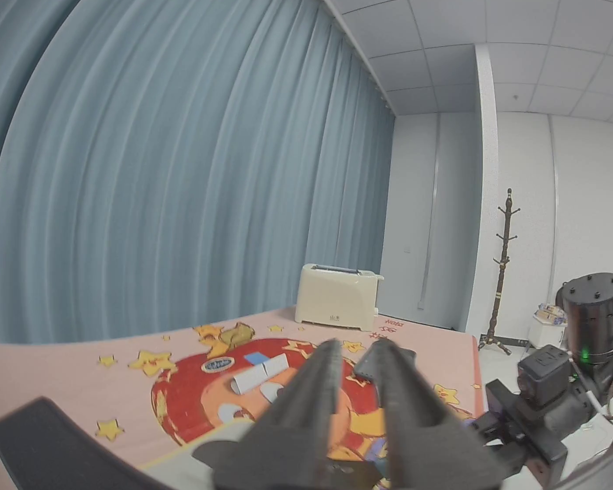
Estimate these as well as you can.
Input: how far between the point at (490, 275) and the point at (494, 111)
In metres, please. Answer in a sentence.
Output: The distance separating the point at (490, 275) and the point at (494, 111) is roughly 1.290 metres.
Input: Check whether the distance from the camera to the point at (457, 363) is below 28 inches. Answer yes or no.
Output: Yes
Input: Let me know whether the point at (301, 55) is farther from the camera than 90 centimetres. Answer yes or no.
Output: Yes
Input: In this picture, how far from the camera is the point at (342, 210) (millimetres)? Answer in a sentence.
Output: The z-distance from the camera to the point at (342, 210) is 1972 millimetres.
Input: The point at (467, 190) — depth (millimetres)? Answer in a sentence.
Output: The depth of the point at (467, 190) is 2269 millimetres.
